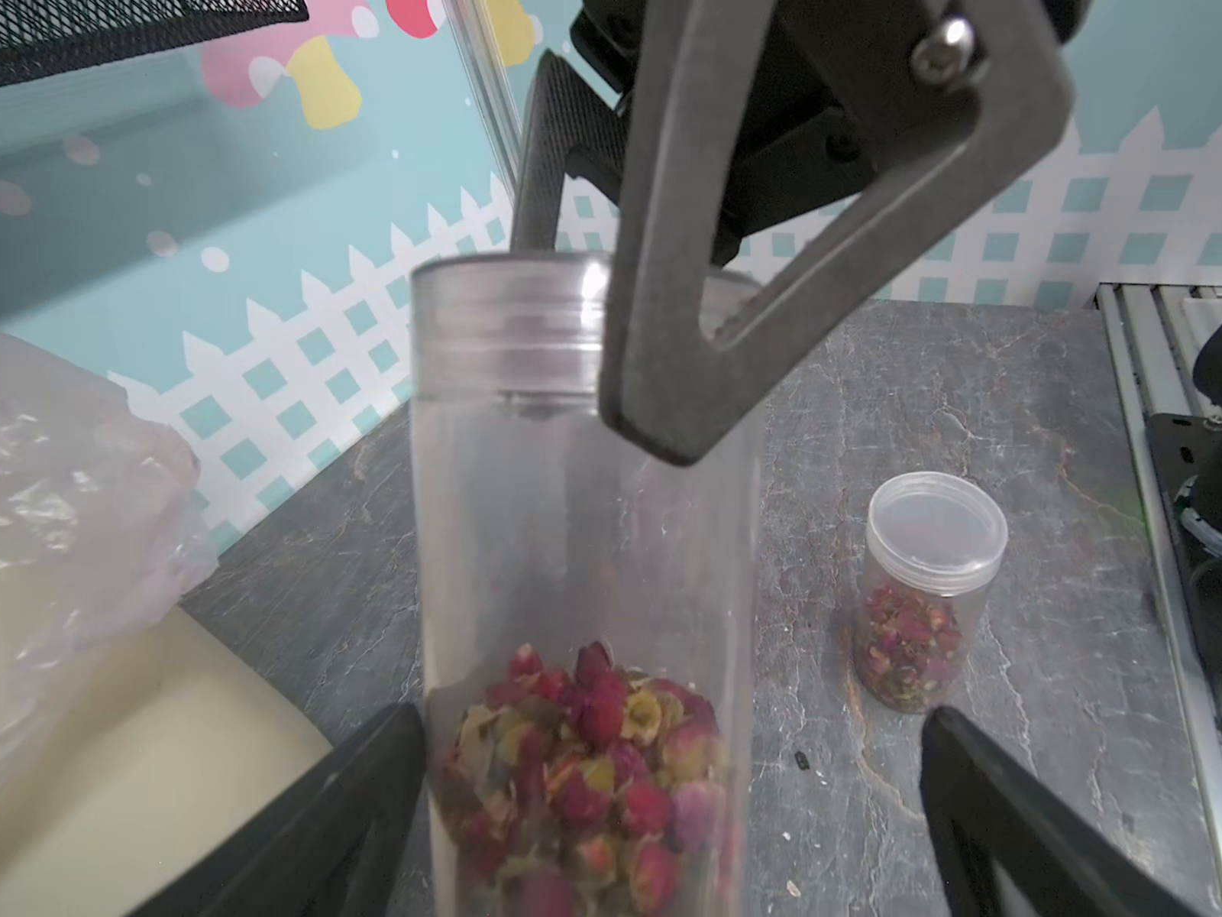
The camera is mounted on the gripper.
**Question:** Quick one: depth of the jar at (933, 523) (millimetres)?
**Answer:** 225 mm

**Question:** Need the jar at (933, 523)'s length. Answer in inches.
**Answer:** 5.0 in

